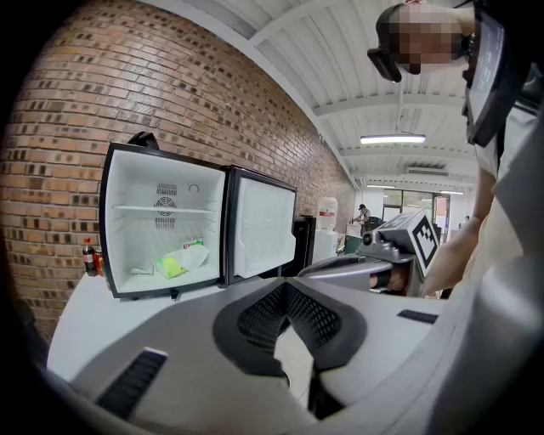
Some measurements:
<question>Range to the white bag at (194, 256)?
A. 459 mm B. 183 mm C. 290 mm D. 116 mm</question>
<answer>A</answer>
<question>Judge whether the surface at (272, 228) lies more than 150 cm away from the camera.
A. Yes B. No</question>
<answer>B</answer>
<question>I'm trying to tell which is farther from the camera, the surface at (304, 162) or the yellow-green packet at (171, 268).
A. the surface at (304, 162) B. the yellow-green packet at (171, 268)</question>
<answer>A</answer>
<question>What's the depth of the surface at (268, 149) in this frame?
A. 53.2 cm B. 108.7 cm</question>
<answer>B</answer>
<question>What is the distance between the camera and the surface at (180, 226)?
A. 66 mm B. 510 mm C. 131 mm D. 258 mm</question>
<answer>B</answer>
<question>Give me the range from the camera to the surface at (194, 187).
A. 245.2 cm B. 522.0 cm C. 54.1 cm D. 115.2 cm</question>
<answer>C</answer>
